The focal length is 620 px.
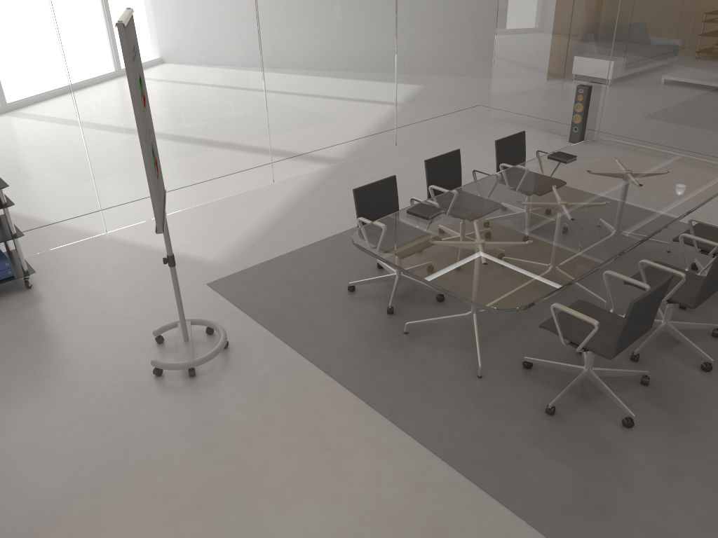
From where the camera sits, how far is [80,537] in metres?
2.87

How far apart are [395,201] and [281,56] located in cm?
257

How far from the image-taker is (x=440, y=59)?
7921mm

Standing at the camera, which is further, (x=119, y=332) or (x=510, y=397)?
(x=119, y=332)

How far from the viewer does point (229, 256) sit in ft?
17.5

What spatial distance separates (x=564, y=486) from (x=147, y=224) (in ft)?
14.7

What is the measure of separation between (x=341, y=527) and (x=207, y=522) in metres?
0.63

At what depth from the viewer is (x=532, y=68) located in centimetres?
818

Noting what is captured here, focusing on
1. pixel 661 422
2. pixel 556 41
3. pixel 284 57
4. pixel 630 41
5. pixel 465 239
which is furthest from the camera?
pixel 556 41

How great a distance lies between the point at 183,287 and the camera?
16.0 ft

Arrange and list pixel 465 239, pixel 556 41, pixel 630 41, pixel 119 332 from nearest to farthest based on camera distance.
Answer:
pixel 465 239 < pixel 119 332 < pixel 630 41 < pixel 556 41

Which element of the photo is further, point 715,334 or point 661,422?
point 715,334

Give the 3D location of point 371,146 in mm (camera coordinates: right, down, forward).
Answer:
(151, -1515, 7655)

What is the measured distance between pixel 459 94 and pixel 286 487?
655 centimetres

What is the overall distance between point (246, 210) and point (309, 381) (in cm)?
283

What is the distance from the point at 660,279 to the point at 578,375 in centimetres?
84

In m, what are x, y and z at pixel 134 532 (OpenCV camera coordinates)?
(-1.05, 1.23, 2.89)

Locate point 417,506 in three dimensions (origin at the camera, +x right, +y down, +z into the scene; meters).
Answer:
(0.28, 1.14, 2.99)

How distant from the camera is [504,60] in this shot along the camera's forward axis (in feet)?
27.8

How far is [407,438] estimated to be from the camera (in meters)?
3.39

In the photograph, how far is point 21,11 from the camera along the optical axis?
4751 mm

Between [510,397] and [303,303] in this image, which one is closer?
[510,397]

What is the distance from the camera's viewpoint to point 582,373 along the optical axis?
143 inches
